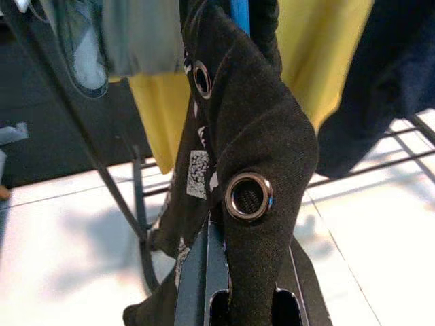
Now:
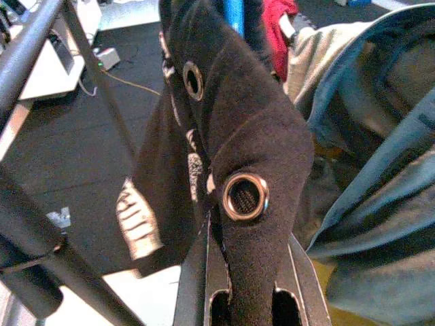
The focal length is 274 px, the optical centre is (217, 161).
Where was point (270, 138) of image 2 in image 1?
moved
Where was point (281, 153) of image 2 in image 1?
moved
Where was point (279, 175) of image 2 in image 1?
moved
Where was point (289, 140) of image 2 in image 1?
moved
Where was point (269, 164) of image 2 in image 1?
moved
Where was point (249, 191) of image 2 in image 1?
moved
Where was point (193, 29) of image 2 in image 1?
on the gripper
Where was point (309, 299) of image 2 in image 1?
on the gripper
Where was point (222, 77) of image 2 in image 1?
on the gripper
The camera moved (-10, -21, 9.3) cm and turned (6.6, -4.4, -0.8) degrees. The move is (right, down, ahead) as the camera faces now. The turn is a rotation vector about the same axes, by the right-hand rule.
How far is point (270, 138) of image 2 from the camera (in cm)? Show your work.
In image 1: it moved, so can't triangulate
Depth: about 6.8 cm
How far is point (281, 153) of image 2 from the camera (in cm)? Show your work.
In image 1: it moved, so can't triangulate
Depth: about 6.8 cm
